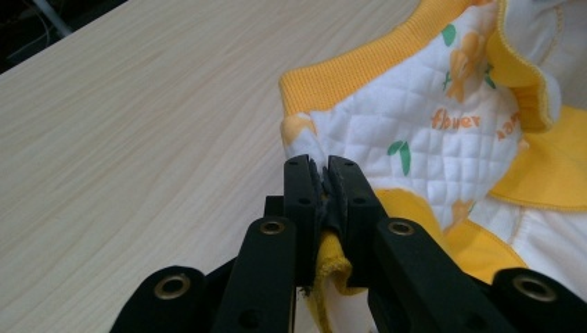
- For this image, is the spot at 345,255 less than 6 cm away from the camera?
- no
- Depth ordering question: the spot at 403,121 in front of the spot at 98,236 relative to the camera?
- yes
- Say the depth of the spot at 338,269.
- 7.6 cm
